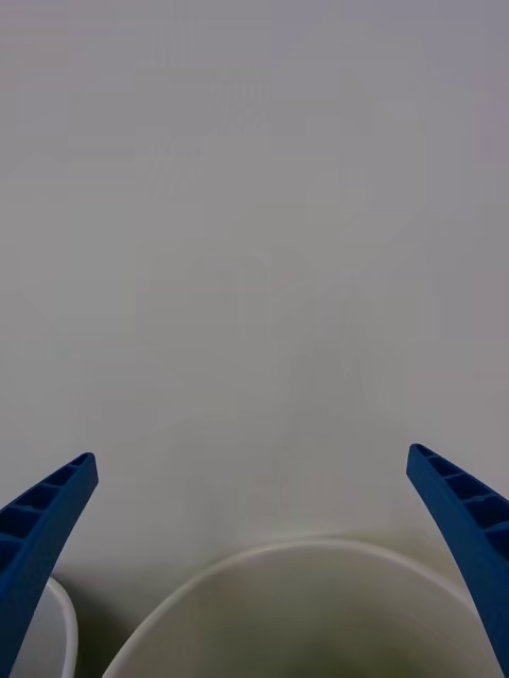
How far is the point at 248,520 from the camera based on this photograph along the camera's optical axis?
237mm

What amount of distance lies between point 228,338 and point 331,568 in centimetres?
14.7

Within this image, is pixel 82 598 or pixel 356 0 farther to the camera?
pixel 82 598

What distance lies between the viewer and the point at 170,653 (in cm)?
22.9

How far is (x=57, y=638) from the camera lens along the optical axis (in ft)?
0.810

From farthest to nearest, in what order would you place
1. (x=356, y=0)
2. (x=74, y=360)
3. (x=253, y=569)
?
(x=253, y=569), (x=74, y=360), (x=356, y=0)

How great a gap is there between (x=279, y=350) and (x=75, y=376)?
11.0cm

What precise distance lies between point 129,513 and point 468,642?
186mm

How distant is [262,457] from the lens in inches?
8.76

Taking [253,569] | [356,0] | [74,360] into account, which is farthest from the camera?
[253,569]

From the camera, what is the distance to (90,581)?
0.264 metres

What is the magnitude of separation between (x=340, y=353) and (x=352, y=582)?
0.135m

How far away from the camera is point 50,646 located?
0.822 ft

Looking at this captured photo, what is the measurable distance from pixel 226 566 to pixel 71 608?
0.099 m

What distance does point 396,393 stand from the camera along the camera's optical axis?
210 mm

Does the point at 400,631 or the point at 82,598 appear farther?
the point at 82,598

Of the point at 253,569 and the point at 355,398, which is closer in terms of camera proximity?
the point at 355,398

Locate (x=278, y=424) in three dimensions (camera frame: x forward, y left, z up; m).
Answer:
(0.217, -0.013, -0.044)

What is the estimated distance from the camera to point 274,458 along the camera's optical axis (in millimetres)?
222

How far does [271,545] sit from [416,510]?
0.278 feet

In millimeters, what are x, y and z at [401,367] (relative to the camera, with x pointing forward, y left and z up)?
(208, -74, -14)

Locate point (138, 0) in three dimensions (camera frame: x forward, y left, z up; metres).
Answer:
(0.187, 0.052, 0.155)

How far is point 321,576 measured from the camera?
241 mm
